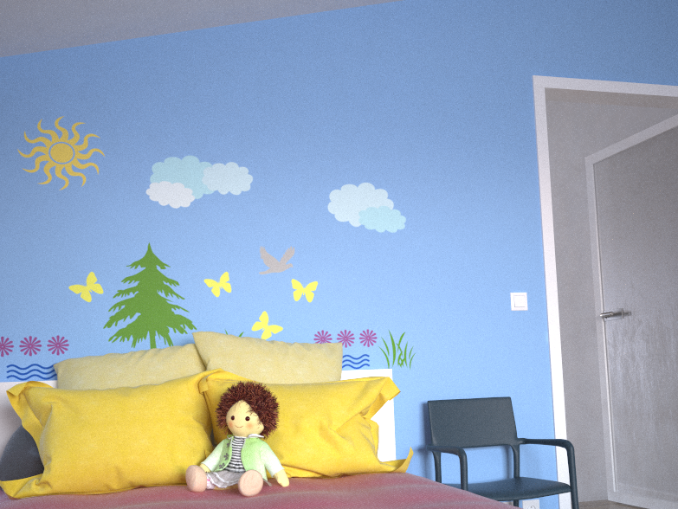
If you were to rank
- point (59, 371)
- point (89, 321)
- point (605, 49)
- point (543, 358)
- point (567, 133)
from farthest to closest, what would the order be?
point (567, 133) → point (605, 49) → point (543, 358) → point (89, 321) → point (59, 371)

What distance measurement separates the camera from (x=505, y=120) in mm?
3513

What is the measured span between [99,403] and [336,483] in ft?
2.47

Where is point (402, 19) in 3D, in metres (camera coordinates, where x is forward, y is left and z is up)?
(3.47, -0.28, 1.03)

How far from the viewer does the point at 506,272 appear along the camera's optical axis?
3388 mm

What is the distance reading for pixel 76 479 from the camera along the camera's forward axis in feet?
7.12

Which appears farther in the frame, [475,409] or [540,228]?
[540,228]

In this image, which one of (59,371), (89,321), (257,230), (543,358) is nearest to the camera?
(59,371)

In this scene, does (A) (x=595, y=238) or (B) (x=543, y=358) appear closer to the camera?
(B) (x=543, y=358)

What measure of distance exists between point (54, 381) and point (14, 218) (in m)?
0.64

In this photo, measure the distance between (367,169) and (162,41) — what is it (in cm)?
98

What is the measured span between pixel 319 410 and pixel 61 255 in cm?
125

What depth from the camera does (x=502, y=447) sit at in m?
3.25

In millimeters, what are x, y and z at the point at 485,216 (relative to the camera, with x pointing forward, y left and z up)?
(3408, -648, 165)

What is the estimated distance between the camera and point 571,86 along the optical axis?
3.62 metres

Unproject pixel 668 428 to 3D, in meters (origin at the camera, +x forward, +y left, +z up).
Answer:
(3.97, -1.74, -0.92)

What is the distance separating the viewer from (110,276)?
2.97 metres

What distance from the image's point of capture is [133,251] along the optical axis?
3008 mm

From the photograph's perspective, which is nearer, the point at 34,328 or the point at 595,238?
the point at 34,328

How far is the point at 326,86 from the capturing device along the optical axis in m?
3.32

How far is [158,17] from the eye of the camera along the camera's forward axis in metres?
3.04

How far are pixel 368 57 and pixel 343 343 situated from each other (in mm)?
1246

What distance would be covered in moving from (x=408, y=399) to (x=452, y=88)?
54.8 inches
